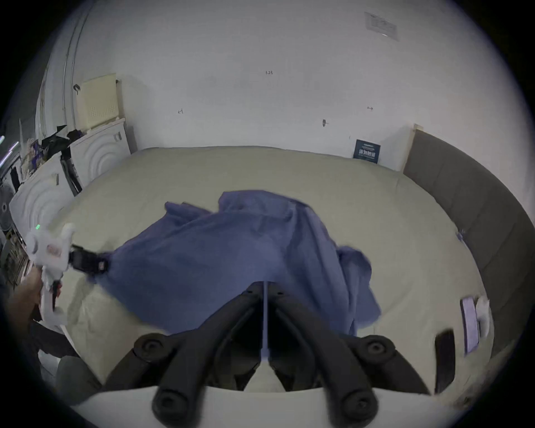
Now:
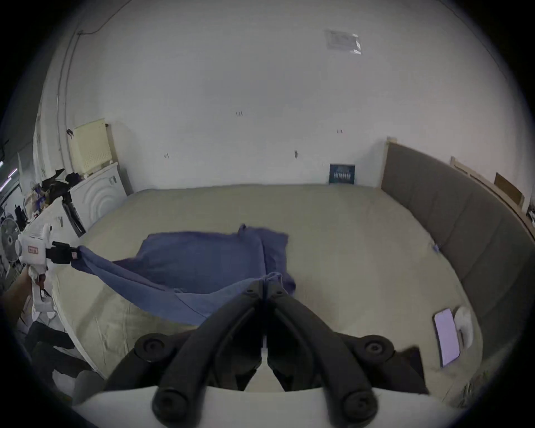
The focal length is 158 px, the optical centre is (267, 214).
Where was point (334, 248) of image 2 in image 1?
[372, 216]
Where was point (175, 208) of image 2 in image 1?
[185, 163]
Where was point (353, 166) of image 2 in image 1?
[378, 146]
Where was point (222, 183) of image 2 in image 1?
[239, 144]
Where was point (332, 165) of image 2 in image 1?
[358, 141]
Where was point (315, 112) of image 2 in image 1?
[347, 85]
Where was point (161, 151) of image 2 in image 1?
[173, 107]
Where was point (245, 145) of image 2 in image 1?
[270, 106]
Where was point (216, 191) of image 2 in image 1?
[233, 150]
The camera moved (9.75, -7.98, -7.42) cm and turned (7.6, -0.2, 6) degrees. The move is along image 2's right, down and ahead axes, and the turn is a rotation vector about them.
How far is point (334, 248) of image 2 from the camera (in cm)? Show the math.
Same point in image 1: (372, 216)
Lens distortion: too large to triangulate
Depth by eye ≈ 46.6 cm
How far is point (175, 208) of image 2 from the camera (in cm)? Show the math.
Same point in image 1: (185, 163)
Lens distortion: too large to triangulate
Depth by eye ≈ 79.1 cm
